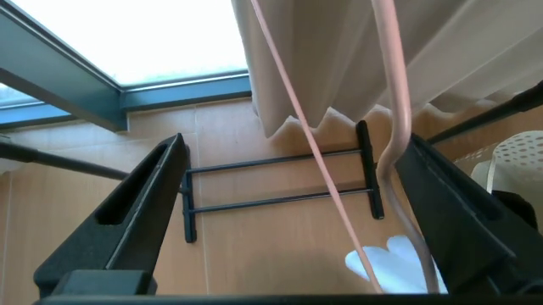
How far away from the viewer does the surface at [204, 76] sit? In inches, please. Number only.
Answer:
46.9
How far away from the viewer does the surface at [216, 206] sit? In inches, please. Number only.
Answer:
44.8
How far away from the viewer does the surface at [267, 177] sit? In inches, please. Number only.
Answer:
45.8
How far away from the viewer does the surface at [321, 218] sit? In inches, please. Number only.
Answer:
44.1
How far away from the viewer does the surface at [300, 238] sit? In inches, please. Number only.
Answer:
43.5
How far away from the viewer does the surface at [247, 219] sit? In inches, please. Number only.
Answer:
44.6
